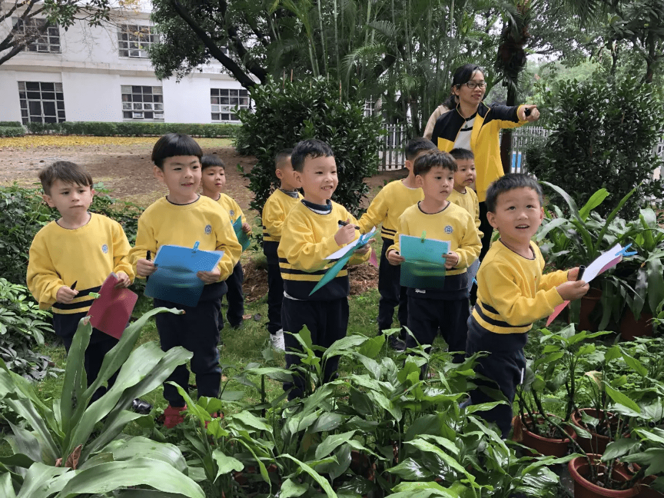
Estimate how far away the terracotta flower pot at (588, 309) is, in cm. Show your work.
Endpoints: (593, 288), (582, 330)
Physical size ≈ 33.8 cm
Size in pixels = √((593 − 582)² + (330 − 288)²) = 43 px
Focal length ≈ 530 px
Distance = focal length × physical size / size in pixels = 530 × 33.8 / 43 = 416.6 cm
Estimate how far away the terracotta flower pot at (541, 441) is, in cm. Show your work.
Endpoints: (513, 427), (567, 452)
Physical size ≈ 25.3 cm
Size in pixels = √((567 − 513)² + (452 − 427)²) = 60 px
Distance = focal length × physical size / size in pixels = 530 × 25.3 / 60 = 223.5 cm
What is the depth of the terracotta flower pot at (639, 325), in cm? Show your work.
Endpoints: (620, 324), (652, 325)
Physical size ≈ 23.5 cm
Size in pixels = √((652 − 620)² + (325 − 324)²) = 32 px
Distance = focal length × physical size / size in pixels = 530 × 23.5 / 32 = 389.2 cm
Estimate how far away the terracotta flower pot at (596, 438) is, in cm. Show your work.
Endpoints: (584, 408), (599, 454)
Physical size ≈ 20.3 cm
Size in pixels = √((599 − 584)² + (454 − 408)²) = 48 px
Distance = focal length × physical size / size in pixels = 530 × 20.3 / 48 = 224.1 cm
